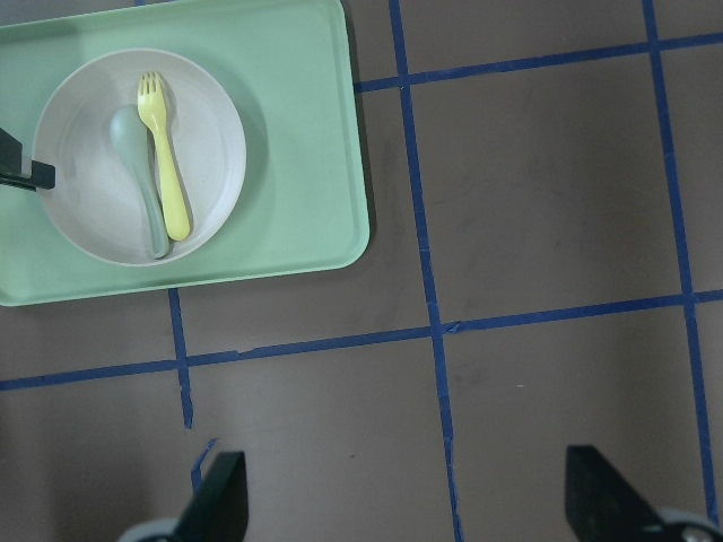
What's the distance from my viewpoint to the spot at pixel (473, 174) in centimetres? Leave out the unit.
49.5

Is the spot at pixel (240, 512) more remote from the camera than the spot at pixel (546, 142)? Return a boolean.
false

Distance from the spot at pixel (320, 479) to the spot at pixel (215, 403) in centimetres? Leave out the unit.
12.4

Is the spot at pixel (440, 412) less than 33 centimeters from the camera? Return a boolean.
false

